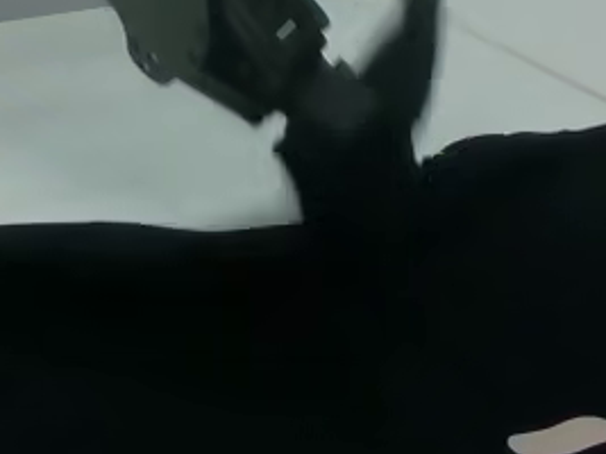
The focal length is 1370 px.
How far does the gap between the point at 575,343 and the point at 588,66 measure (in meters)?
0.27

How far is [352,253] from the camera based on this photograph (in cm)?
49.5

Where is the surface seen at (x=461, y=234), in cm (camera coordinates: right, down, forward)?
(5.9, 0.3, 51.7)

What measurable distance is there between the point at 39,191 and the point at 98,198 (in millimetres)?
26

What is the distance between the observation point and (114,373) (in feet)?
1.40

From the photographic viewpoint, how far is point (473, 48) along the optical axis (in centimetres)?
71.4

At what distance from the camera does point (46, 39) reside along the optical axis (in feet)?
2.39

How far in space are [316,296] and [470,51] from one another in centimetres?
27.6

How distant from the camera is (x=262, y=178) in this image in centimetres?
57.1

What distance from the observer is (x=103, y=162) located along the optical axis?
586 mm

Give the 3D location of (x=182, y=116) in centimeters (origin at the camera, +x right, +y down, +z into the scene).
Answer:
(-5.6, -5.1, 63.3)

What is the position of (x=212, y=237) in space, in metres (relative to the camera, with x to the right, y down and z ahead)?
(-0.034, 0.004, 0.510)

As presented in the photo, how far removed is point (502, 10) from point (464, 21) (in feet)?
0.10

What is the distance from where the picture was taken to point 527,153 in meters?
0.58

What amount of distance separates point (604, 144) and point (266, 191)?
14.7 centimetres

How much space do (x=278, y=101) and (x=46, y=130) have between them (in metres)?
0.21

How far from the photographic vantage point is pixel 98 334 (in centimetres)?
44.4

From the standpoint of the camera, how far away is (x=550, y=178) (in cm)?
55.9
